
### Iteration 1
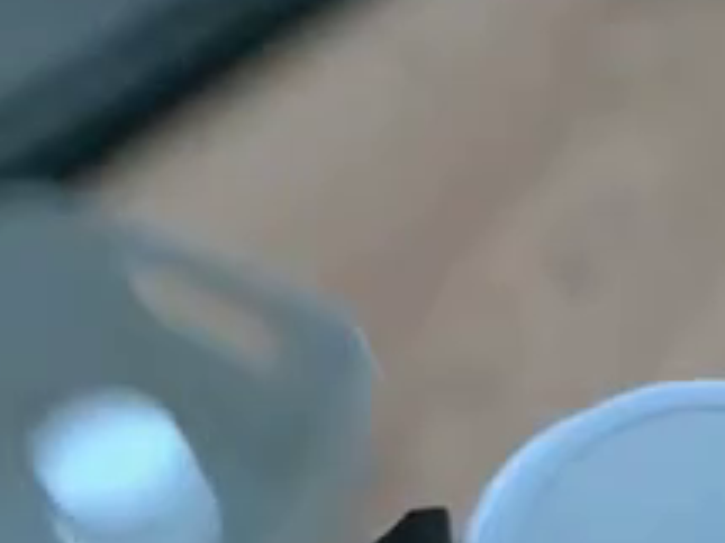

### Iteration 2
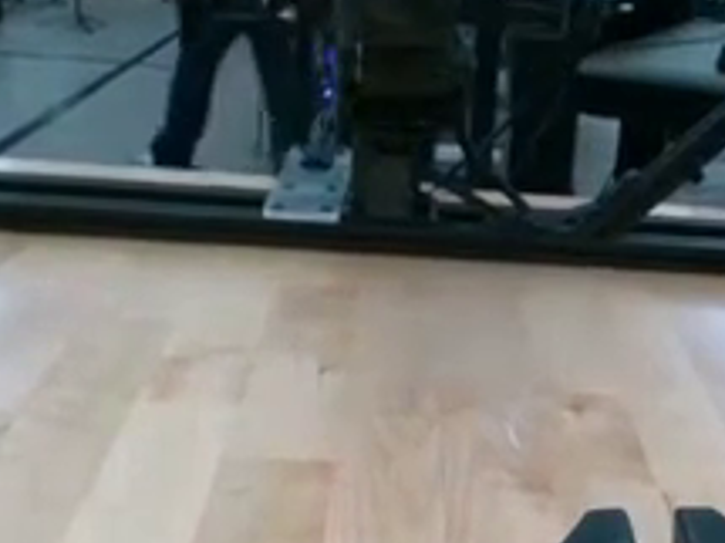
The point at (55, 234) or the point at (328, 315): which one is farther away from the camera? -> The point at (55, 234).
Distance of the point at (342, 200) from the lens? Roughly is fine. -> 80 cm.
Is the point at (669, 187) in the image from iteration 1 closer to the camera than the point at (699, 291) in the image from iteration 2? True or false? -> True.
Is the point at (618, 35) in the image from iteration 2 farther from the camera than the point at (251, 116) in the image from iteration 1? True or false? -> True.
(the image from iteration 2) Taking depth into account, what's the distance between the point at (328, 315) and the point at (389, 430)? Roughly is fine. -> 15 cm.
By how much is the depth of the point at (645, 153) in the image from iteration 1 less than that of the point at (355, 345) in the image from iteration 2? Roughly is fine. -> 8 cm.
